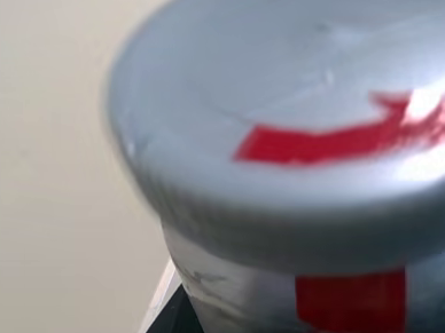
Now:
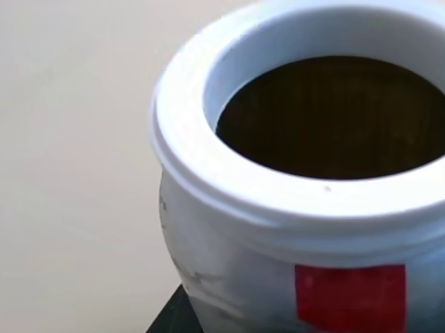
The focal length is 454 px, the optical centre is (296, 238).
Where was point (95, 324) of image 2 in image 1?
out of view
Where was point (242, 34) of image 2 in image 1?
moved
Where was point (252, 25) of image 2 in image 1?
moved
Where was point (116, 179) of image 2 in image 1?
out of view
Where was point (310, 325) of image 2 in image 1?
on the gripper
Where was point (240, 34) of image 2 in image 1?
moved
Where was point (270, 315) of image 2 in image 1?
on the gripper
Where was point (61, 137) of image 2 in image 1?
out of view
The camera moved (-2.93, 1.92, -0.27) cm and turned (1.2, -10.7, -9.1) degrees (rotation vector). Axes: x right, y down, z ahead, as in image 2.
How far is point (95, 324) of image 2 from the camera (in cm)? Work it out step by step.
In image 1: out of view, so can't triangulate
Depth by eye ~ 25.3 cm
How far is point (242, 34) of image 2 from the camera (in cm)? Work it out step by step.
In image 1: it moved, so can't triangulate
Depth by eye ~ 6.9 cm
